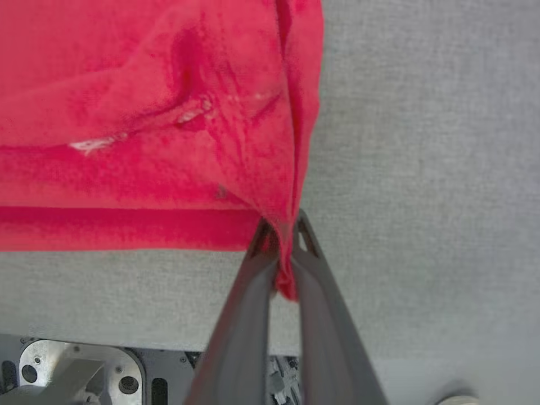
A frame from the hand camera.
Which has more distance from the camera: the surface at column 27, row 301 or the surface at column 45, row 23? Answer: the surface at column 27, row 301
Which of the two, the surface at column 380, row 274 or the surface at column 146, row 388, is further from the camera? Answer: the surface at column 146, row 388
How far from the camera would you say the surface at column 164, row 289 is? Answer: approx. 14.9 cm
depth from camera for the surface at column 176, row 259 Answer: approx. 14.2 cm
What's the range from the camera to the surface at column 497, row 51? Answer: approx. 12.3 cm
